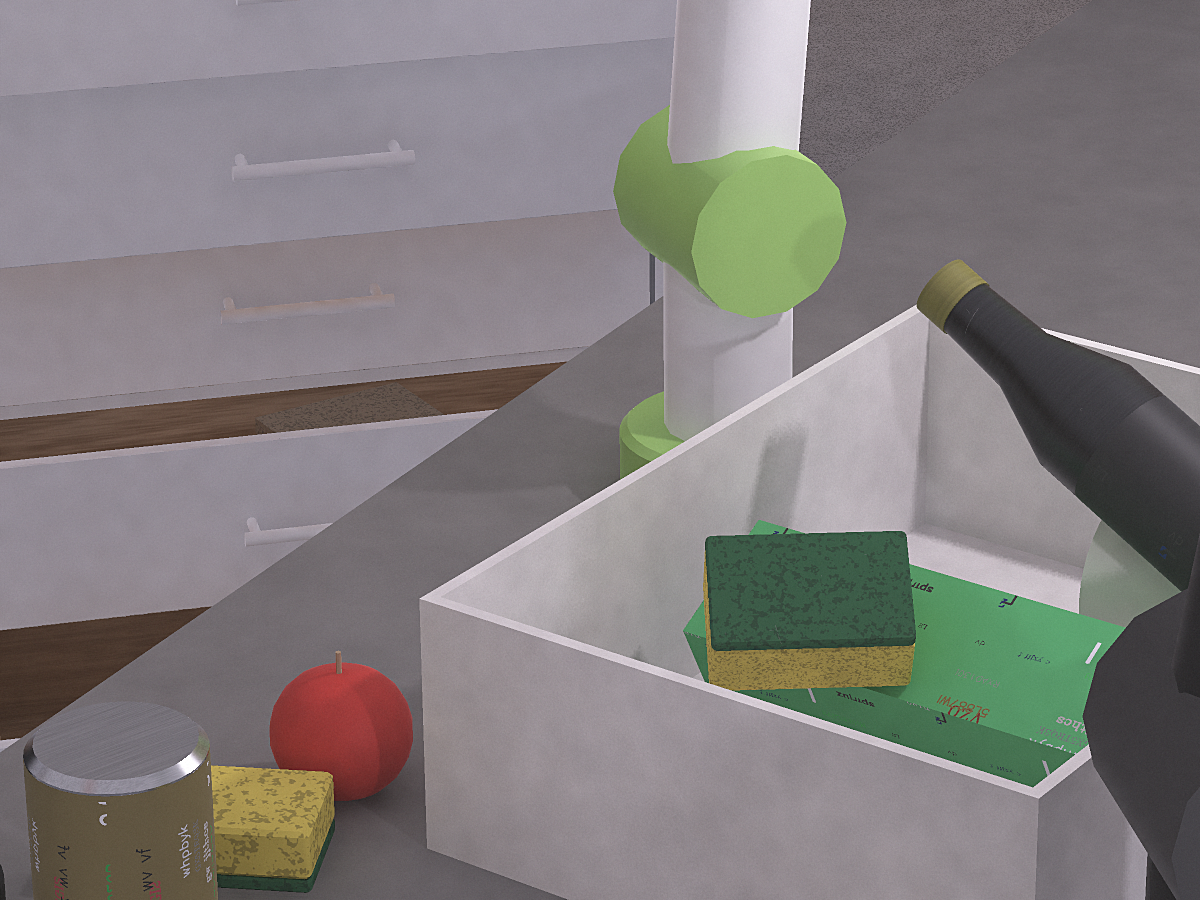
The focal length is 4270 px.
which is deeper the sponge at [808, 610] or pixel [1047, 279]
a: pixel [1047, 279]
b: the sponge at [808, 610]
a: pixel [1047, 279]
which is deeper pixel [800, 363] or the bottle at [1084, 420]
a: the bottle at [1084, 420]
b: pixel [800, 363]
b: pixel [800, 363]
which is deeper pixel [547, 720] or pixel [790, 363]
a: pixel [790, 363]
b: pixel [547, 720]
a: pixel [790, 363]
